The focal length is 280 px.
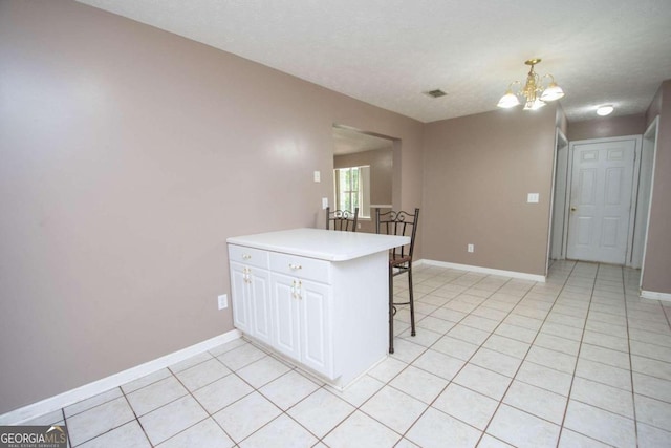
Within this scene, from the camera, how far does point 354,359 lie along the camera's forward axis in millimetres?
1888

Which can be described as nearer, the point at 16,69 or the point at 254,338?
the point at 16,69

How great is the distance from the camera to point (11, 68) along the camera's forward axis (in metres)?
1.51

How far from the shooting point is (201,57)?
220 centimetres

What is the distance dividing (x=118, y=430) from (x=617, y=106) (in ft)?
20.2

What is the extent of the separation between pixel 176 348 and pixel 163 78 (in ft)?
6.52

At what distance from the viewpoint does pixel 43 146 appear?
162 cm

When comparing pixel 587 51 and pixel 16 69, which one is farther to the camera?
pixel 587 51

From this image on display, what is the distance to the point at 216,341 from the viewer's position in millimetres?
2391

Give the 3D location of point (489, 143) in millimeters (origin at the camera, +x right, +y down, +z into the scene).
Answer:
(2274, -1195, 4219)

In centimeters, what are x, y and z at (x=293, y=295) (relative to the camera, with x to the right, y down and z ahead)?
(-28, 47, 189)

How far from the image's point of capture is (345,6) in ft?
5.88

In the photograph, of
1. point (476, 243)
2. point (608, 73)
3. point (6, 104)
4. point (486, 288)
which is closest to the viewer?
point (6, 104)

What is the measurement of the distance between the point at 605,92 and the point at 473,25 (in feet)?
8.41

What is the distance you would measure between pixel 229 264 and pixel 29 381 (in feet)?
4.23

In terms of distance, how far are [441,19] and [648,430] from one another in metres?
2.65

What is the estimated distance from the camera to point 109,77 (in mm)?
1808

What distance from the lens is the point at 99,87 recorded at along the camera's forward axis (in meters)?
1.77

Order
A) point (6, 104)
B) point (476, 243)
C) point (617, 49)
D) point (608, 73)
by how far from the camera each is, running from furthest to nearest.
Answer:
1. point (476, 243)
2. point (608, 73)
3. point (617, 49)
4. point (6, 104)

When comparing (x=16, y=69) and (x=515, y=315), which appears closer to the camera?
(x=16, y=69)

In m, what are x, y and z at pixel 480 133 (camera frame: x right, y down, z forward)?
(2.18, -1.35, 4.28)

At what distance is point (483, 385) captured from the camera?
1847 millimetres

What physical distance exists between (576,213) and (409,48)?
4613mm
